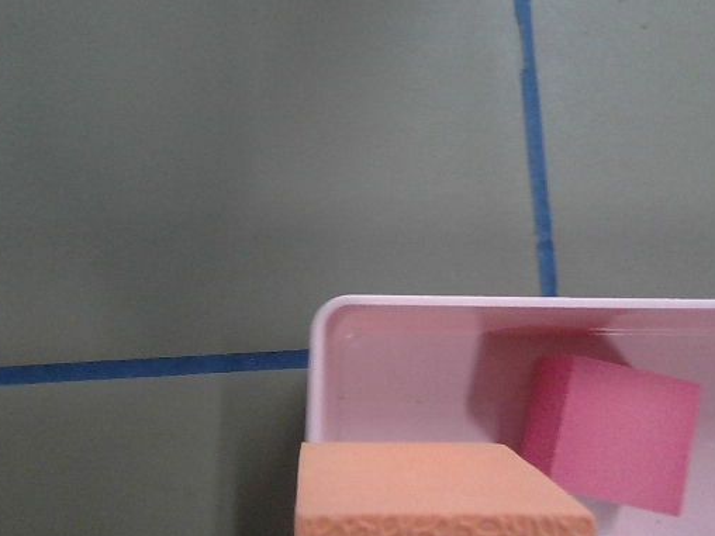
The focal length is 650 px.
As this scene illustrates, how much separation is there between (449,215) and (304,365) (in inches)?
4.63

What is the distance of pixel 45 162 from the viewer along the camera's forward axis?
377 mm

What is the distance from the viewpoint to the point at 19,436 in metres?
0.355

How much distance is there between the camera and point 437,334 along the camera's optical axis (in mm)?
360

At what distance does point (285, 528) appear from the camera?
0.350m

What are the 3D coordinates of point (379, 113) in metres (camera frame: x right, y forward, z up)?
(0.013, 0.383, 0.091)

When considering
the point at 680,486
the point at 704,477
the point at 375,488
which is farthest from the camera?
the point at 704,477

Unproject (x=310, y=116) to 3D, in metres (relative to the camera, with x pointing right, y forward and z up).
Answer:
(-0.027, 0.382, 0.089)

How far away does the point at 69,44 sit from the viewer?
38.7 cm

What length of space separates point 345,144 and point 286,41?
2.83 inches

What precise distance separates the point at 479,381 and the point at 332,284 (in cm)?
9.7

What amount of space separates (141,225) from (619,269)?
0.273m

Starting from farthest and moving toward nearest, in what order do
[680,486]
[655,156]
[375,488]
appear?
[655,156], [680,486], [375,488]

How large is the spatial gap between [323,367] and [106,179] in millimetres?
192

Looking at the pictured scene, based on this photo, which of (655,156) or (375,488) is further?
(655,156)

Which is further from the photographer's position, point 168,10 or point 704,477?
point 168,10

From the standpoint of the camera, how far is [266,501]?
0.352m

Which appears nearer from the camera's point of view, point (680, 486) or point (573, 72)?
point (680, 486)

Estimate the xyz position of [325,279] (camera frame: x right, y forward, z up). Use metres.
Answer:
(-0.018, 0.369, -0.006)

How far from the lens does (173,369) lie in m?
0.361

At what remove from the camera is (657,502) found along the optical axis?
0.293m

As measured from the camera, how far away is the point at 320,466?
0.585 ft

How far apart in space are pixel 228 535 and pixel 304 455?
0.620ft
